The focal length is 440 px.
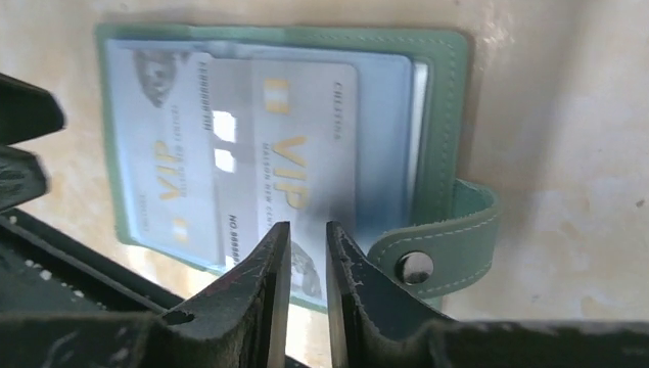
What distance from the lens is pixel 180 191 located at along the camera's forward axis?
181 mm

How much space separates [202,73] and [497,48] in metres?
0.098

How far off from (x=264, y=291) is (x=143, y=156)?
0.122 meters

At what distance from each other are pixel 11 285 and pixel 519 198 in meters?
0.344

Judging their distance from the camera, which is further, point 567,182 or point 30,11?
point 30,11

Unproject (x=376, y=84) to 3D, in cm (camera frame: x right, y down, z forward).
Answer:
(1.5, -2.9, 12.9)

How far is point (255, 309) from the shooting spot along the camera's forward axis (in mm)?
79

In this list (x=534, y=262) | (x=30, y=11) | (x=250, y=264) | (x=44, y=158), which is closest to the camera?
(x=250, y=264)

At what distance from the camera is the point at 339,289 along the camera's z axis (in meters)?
0.091

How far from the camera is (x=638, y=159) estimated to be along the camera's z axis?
109 millimetres

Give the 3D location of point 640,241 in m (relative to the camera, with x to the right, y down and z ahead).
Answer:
(0.082, 0.015, 0.115)

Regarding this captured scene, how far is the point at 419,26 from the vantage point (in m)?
0.125

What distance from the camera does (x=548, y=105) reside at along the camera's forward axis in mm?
115

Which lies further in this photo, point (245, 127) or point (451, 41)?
point (245, 127)

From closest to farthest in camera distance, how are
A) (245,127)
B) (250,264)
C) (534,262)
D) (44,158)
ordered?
(250,264) < (534,262) < (245,127) < (44,158)

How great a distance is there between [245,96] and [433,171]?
0.067 metres

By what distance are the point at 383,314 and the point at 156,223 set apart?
0.485ft

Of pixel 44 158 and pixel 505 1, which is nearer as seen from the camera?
pixel 505 1

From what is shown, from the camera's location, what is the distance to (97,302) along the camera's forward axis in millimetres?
263

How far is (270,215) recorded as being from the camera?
161 millimetres

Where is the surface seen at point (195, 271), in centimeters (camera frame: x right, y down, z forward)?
(-6.0, 4.1, 20.8)

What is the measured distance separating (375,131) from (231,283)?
6.5 centimetres

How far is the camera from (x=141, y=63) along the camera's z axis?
6.74 inches
